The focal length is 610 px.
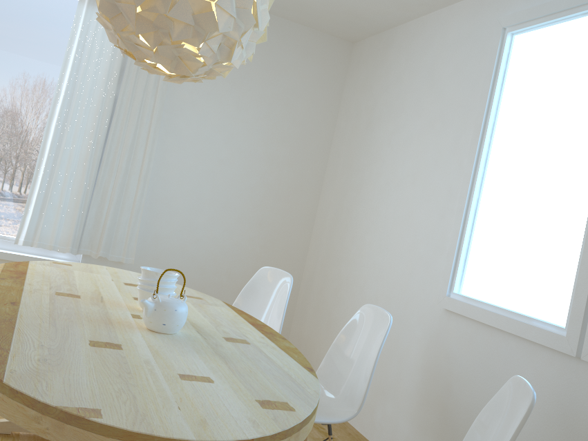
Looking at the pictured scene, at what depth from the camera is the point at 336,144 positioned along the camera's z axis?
194 inches

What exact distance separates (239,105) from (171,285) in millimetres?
2608

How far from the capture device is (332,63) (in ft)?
16.2

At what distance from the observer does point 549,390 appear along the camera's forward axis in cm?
253

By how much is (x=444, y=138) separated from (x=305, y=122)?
159 centimetres

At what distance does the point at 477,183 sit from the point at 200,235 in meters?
2.26

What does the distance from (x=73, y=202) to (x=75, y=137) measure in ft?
1.46

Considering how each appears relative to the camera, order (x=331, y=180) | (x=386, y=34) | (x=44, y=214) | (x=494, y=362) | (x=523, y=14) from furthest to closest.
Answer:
(x=331, y=180) → (x=386, y=34) → (x=44, y=214) → (x=523, y=14) → (x=494, y=362)

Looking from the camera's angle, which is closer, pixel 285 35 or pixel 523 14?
pixel 523 14

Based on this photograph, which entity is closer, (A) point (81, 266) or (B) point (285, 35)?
(A) point (81, 266)

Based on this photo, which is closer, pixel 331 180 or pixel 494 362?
pixel 494 362

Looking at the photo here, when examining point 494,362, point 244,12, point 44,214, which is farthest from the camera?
point 44,214

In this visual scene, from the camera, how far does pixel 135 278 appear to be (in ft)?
10.1

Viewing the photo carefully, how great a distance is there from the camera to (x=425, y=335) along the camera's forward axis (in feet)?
11.0

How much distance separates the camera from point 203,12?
1.99m

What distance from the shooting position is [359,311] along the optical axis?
8.90 feet

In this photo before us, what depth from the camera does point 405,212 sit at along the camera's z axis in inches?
149

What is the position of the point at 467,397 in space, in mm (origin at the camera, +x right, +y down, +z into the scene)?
(833, 851, 2967)

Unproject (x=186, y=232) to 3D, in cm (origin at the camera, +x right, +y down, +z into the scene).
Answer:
(-81, 9, 462)

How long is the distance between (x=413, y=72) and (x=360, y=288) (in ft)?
4.88

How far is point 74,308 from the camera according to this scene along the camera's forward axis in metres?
2.12

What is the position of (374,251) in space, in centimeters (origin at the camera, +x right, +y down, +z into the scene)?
(53, 20, 404)

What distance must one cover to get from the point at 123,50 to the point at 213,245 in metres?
2.65
